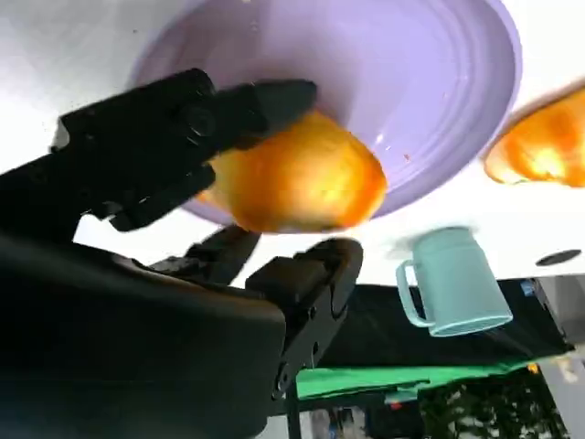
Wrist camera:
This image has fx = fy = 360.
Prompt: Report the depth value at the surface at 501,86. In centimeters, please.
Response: 17.4 centimetres

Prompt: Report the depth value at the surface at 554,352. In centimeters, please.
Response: 85.1 centimetres

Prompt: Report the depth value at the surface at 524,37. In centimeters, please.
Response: 17.4 centimetres

